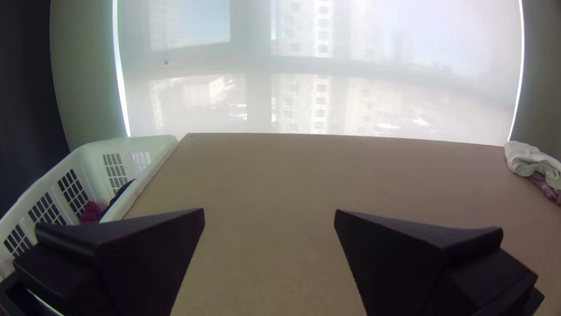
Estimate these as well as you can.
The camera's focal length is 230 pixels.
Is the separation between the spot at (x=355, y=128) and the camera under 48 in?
Yes.
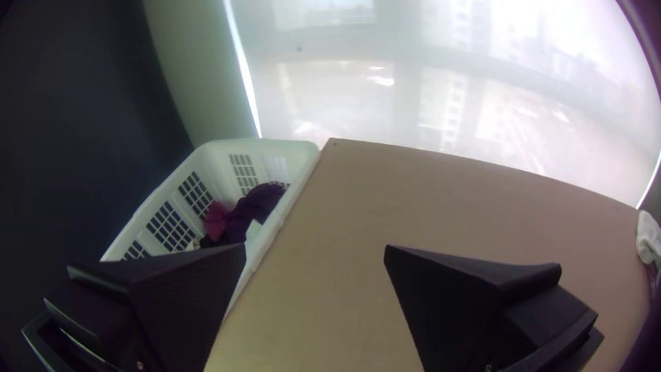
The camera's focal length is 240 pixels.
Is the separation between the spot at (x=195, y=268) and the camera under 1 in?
No.
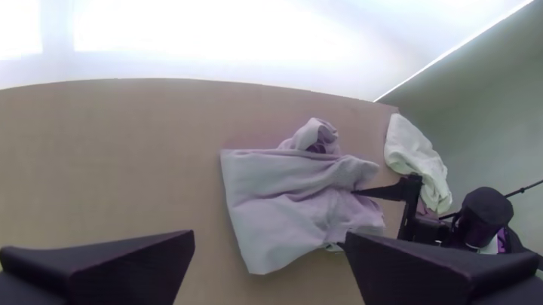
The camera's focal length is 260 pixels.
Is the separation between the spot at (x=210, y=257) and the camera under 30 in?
Yes.
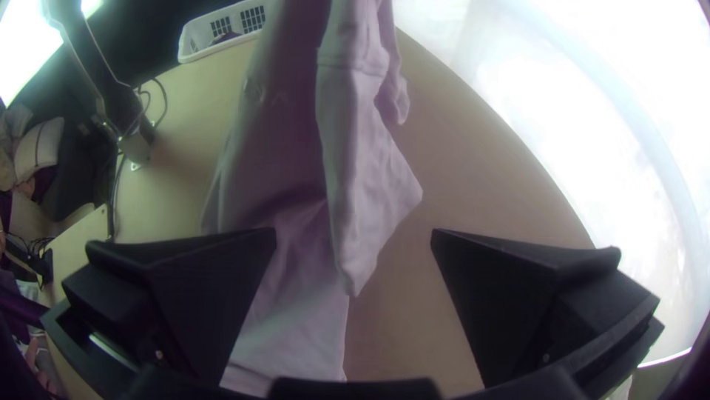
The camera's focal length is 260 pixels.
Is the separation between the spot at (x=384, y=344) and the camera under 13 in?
Yes.
